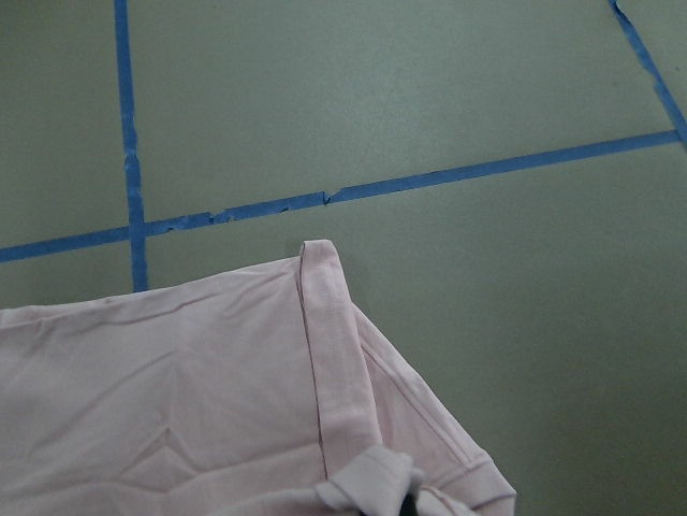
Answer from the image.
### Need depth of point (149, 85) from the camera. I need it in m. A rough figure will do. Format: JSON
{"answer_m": 0.37}

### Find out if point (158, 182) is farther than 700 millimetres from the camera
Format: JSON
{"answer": false}

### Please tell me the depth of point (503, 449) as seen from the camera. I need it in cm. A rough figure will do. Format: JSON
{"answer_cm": 28}

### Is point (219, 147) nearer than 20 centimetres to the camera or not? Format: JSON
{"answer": false}

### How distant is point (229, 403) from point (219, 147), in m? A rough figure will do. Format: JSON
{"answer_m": 0.17}

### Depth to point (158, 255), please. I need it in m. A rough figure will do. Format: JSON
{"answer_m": 0.32}

